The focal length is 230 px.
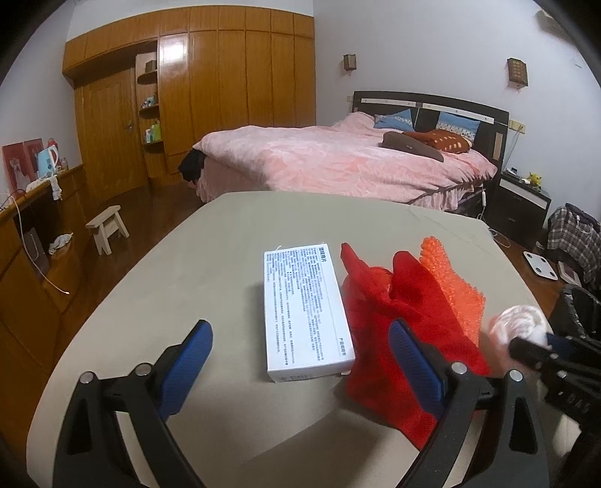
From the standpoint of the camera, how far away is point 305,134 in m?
1.343

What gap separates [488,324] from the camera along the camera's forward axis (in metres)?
0.173

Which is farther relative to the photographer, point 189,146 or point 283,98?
point 283,98

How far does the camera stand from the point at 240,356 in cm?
16.8

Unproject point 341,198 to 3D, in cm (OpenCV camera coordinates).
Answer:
(8.1, -11.4, 43.7)

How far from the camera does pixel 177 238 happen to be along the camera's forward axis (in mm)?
330

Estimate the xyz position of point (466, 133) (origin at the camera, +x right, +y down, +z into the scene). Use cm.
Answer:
(142.1, -105.2, 137.3)

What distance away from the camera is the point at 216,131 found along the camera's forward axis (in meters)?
2.506

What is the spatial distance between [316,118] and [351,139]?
240.8 cm

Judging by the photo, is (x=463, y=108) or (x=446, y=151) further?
(x=463, y=108)

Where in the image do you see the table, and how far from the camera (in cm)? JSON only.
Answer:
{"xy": [188, 263], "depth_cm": 27.2}

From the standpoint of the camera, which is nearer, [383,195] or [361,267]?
[361,267]

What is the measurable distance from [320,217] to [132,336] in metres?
0.312

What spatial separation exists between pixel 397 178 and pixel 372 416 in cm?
73.2

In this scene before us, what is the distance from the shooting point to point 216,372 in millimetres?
154

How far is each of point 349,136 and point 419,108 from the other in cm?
118.9

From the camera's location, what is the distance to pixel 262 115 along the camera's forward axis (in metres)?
2.730

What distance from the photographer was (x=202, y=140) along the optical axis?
1386mm
